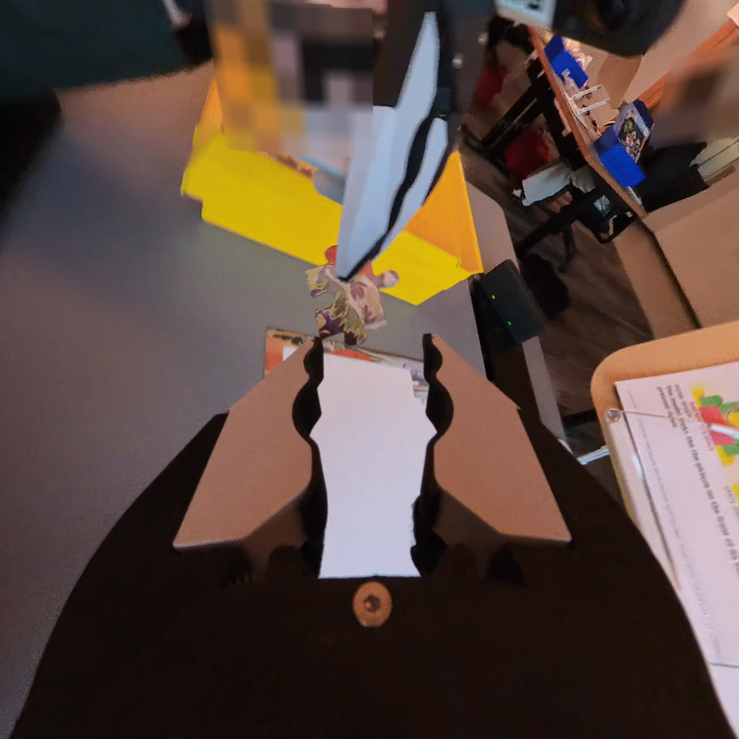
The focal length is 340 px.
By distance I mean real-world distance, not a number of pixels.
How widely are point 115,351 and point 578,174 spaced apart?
8.696ft

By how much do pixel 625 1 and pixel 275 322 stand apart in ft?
0.948

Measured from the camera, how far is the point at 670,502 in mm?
298

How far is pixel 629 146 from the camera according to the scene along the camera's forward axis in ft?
5.994

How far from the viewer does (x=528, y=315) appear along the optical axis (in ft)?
1.739

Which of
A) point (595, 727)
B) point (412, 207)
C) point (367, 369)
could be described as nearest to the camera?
point (595, 727)

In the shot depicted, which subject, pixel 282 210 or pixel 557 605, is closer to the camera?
pixel 557 605

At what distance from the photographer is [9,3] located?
0.165 metres

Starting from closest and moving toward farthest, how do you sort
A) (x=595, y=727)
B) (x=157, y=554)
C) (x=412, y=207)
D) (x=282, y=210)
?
1. (x=595, y=727)
2. (x=157, y=554)
3. (x=412, y=207)
4. (x=282, y=210)

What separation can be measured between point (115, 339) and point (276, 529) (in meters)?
0.248

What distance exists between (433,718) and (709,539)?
38.1 centimetres

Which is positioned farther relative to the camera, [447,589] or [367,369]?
[367,369]

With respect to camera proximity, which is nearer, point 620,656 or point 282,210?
point 620,656

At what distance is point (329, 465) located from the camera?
300 millimetres

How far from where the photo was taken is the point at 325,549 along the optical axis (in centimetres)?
27.1

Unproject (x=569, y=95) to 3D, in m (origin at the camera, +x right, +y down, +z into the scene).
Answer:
(1.216, -1.670, 2.015)

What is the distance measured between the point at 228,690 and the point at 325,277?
13.7 cm

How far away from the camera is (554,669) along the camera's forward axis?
0.043m

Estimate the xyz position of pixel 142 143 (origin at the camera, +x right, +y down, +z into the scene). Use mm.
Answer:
(-209, -210, 317)

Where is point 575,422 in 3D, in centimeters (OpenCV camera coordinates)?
(114.2, 28.8, 183.5)

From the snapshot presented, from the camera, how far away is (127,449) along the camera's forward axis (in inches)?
8.91

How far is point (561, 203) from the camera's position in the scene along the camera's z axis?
343.7 centimetres

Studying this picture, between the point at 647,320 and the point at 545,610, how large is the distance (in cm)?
511.3
